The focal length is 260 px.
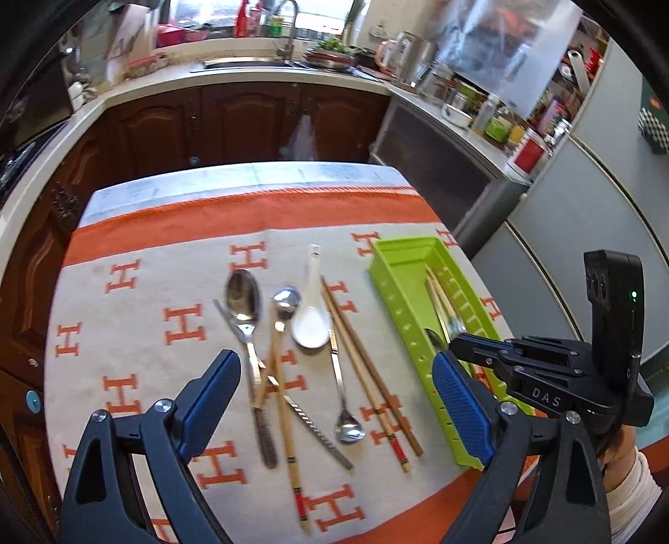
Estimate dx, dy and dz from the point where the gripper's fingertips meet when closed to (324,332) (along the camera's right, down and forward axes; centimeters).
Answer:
(-0.9, 1.6, 13.5)

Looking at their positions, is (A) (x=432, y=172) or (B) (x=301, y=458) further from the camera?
(A) (x=432, y=172)

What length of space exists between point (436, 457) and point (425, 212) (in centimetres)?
41.8

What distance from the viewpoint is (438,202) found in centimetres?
79.2

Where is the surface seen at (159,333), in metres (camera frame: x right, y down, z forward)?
(-0.185, 0.053, 0.225)

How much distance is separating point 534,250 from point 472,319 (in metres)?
0.433

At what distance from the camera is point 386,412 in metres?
0.239

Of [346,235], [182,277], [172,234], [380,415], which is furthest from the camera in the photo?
[346,235]

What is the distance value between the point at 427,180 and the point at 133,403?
95.5 centimetres

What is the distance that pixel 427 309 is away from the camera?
327 mm

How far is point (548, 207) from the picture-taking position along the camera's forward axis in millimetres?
457

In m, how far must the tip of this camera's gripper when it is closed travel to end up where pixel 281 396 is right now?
0.128

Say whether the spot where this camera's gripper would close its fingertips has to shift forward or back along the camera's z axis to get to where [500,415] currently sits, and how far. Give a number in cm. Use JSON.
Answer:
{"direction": "back", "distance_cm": 6.6}

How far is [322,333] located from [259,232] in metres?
0.166

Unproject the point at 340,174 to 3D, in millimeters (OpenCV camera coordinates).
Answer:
(14, -215, 475)

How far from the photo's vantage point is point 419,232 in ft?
1.383

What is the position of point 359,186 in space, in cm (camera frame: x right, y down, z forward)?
(5.0, -18.4, 46.1)

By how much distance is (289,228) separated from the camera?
1.153 ft

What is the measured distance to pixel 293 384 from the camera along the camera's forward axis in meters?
0.237

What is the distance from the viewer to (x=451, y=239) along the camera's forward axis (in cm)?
43.8

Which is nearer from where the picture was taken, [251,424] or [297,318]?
[251,424]

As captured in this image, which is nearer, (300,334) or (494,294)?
(300,334)

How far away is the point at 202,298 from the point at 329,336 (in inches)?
5.81

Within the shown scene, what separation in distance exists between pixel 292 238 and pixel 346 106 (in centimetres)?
82.5

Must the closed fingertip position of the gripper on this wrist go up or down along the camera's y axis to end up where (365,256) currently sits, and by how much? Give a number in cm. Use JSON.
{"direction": "up", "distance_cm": 7.4}

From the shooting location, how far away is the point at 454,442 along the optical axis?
8.64 inches

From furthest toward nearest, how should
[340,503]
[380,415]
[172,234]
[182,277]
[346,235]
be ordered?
[346,235] → [172,234] → [182,277] → [380,415] → [340,503]
